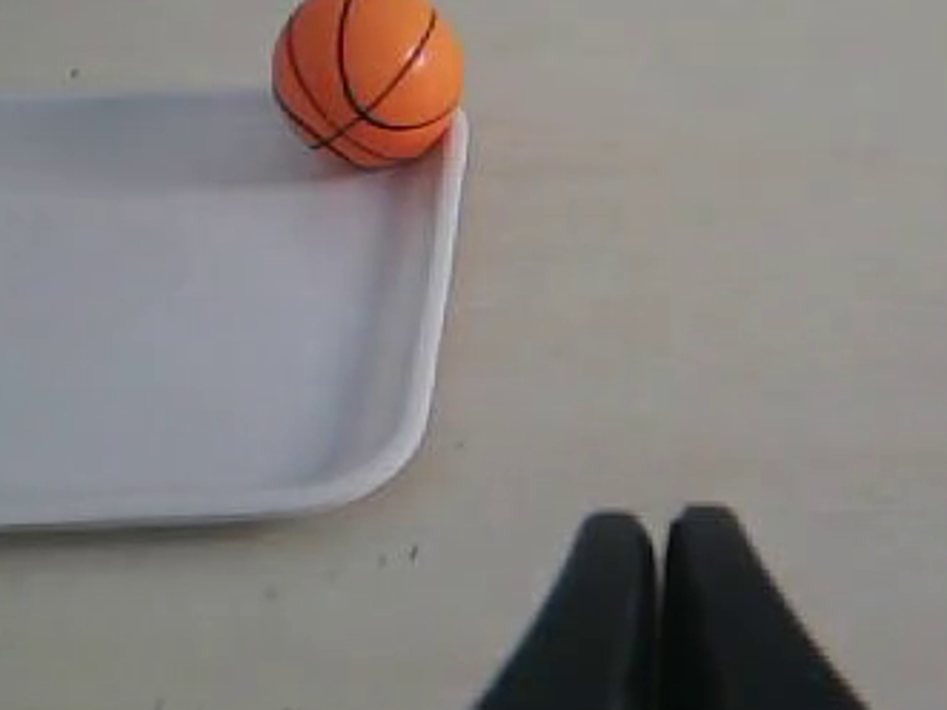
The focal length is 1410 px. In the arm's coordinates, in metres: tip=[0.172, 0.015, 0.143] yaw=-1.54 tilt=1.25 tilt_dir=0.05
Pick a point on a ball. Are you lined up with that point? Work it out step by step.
Ball: at (370, 75)
Spot straight below the gripper: below the image
Error right in the image ≈ -0.093 m
Error up in the image ≈ 0.288 m
Image right, in the arm's axes = (cos(yaw), sin(yaw)) = (cos(-1.54), sin(-1.54)) = (0.031, -1.000)
Image up, in the arm's axes = (-sin(yaw), cos(yaw)) = (1.000, 0.031)
Move = error right × image right + error up × image up = -0.093 × (0.031, -1.000) + 0.288 × (1.000, 0.031) = (0.285, 0.102) m
Target = tip + move = (0.172, 0.015) + (0.285, 0.102) = (0.457, 0.117) m
Distance to move = √(0.285² + 0.102²) = 0.303 m
Lined up (within 0.02 m)? 0.303 ≥ 0.02, so no
